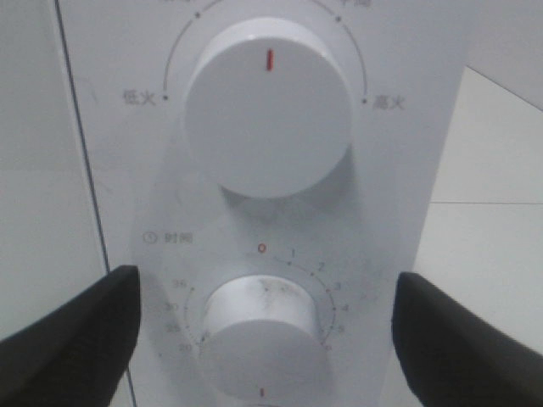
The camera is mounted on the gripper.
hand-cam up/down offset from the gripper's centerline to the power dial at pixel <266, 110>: 5.6cm up
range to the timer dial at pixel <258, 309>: 12.0cm
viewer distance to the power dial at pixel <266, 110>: 8.8cm
